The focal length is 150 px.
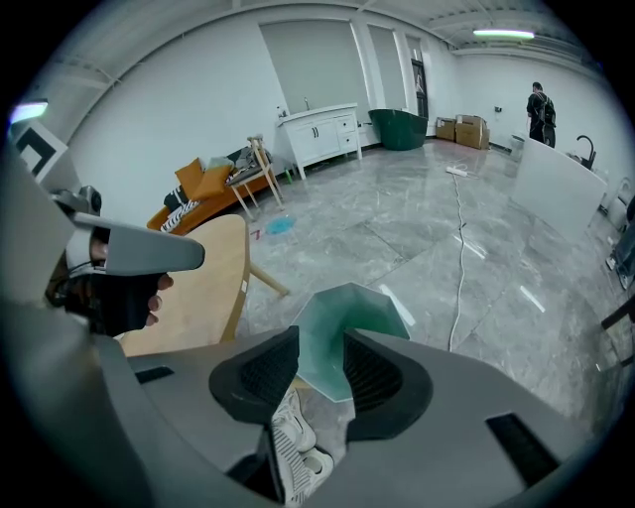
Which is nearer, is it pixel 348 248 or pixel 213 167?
pixel 348 248

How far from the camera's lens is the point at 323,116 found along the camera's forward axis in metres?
1.417

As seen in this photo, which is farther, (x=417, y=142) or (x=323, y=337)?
(x=417, y=142)

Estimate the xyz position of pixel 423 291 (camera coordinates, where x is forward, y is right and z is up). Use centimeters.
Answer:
(52.8, 41.2, -14.2)

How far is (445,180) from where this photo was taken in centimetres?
106.5

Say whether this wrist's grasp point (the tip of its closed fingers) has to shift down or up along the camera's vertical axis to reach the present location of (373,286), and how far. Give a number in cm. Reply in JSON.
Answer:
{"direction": "down", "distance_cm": 7.5}

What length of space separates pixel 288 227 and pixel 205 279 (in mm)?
922

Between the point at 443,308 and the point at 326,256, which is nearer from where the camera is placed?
the point at 443,308

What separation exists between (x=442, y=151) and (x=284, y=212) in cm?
262.3

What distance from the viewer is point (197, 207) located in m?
1.330

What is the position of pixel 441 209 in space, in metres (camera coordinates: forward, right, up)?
(0.815, 0.797, 0.307)

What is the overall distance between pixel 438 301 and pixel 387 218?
1.874ft

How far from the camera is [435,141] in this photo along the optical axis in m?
2.239

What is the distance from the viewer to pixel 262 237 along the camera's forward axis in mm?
1095

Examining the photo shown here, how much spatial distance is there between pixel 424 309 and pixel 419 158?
207.0 centimetres

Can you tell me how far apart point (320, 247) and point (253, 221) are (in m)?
0.853

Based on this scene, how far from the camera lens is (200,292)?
0.186 meters

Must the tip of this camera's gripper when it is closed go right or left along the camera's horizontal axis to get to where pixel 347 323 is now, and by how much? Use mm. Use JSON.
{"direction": "right", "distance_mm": 86}

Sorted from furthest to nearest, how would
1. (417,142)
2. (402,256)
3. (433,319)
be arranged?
(417,142) > (402,256) > (433,319)

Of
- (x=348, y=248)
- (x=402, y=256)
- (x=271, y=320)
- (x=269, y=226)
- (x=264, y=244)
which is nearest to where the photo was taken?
(x=271, y=320)

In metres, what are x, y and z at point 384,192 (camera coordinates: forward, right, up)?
(1.105, 0.513, 0.510)

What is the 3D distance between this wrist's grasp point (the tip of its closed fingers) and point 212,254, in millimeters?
250

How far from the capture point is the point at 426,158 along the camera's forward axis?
5.050 feet

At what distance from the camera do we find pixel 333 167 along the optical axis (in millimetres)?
1898

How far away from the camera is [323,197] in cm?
128.2

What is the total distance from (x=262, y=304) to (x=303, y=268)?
273 millimetres

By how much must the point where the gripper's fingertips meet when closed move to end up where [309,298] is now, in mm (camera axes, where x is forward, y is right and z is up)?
(543, -46, -135)
